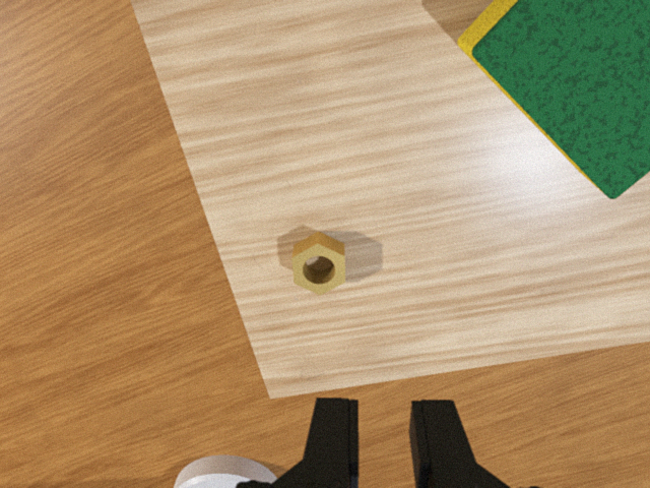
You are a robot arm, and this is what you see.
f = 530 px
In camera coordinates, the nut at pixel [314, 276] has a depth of 13.4 in.
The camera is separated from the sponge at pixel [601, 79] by 9.7 in.
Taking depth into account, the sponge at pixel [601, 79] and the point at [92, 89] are 10.3 in apart.
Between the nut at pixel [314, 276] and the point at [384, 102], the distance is 4.5 in.
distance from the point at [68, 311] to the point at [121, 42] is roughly 7.3 in
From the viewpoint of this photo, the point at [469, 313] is 14.2 in away.
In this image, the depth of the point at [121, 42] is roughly 11.2 in.
